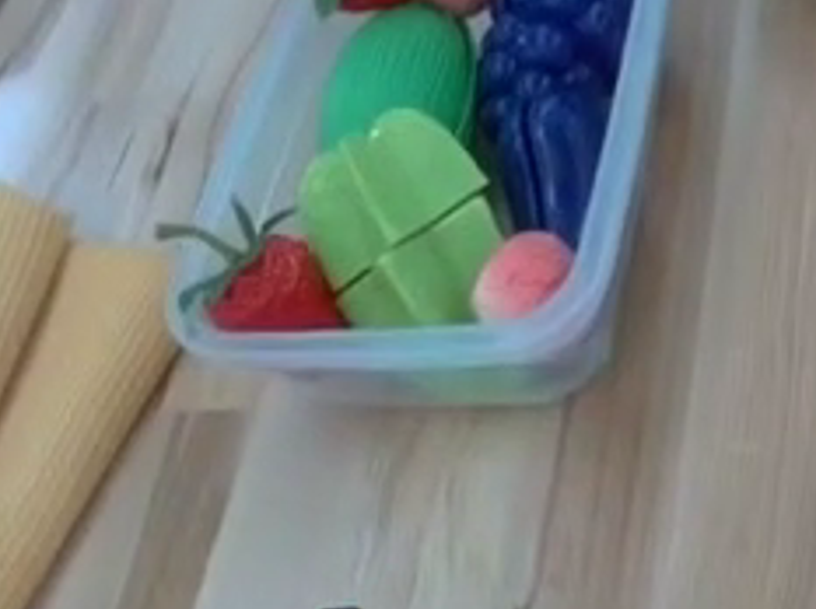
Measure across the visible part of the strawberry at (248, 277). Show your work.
Physical span ≈ 3.6 cm
Edge pixels: (182, 301), (311, 256)
Span in the image = √((311 - 182)² + (301 - 256)²) = 137 px
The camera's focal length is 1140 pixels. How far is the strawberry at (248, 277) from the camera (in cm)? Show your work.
Depth = focal length × physical span / span in the image = 1140 × 3.6 / 137 = 30.0 cm
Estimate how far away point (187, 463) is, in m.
0.34
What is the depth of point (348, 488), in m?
0.32
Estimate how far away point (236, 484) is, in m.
0.33
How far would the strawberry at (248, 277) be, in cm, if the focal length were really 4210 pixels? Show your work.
Depth = focal length × physical span / span in the image = 4210 × 3.6 / 137 = 110.6 cm
